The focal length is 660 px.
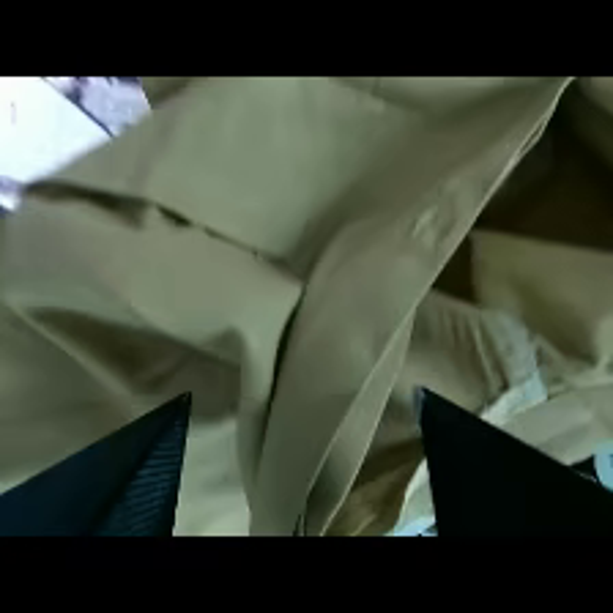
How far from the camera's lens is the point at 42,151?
24.2 centimetres

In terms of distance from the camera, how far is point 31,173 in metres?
0.243

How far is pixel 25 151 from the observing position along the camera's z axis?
239 mm

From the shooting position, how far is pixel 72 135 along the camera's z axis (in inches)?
9.65
